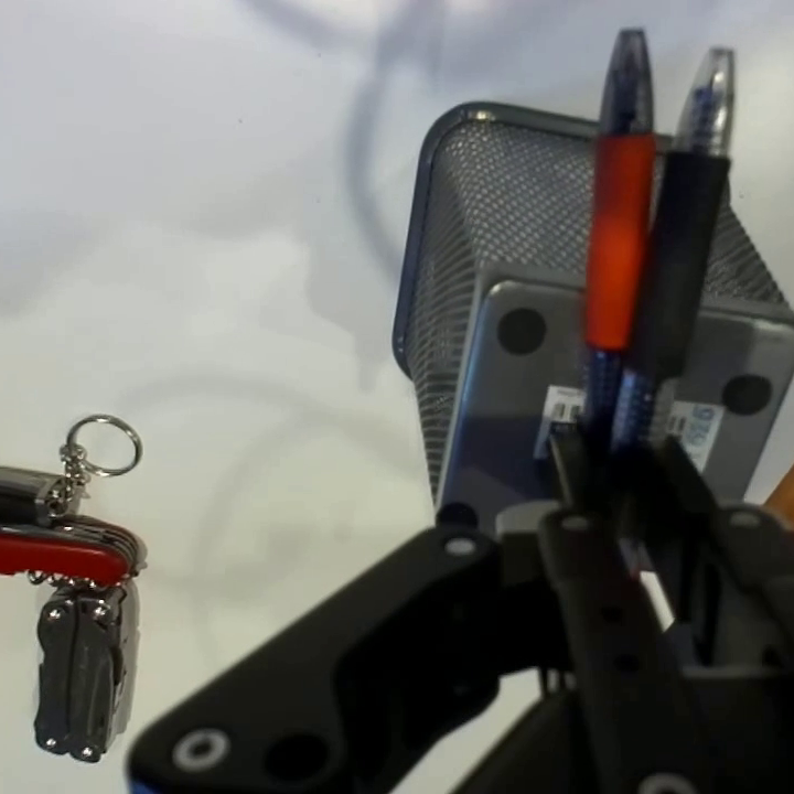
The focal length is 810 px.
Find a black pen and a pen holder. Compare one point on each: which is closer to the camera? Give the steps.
Black pen: at (695, 161), depth: about 13.9 cm
Pen holder: at (489, 315), depth: about 15.9 cm
Compare the depths: 13.9 < 15.9
Closer to the camera: black pen
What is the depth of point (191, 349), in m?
0.285
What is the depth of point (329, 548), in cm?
33.0
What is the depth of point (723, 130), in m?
0.139
